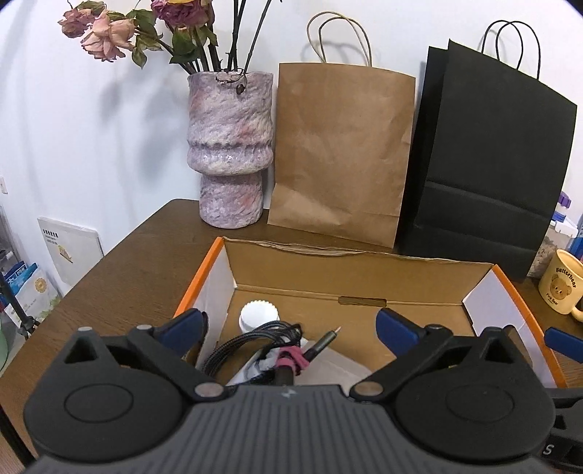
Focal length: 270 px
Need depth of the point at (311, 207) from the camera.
42.2 centimeters
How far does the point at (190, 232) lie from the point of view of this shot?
41.6 centimeters
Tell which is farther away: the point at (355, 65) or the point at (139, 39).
the point at (355, 65)
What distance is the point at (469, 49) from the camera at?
22.3 centimeters
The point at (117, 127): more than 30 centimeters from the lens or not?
yes
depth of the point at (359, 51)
34.2 centimeters
